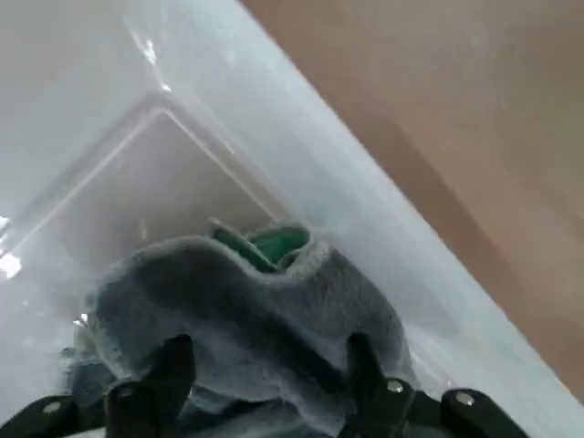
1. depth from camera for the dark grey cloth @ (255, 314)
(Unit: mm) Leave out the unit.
135
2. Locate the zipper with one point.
No zipper visible.
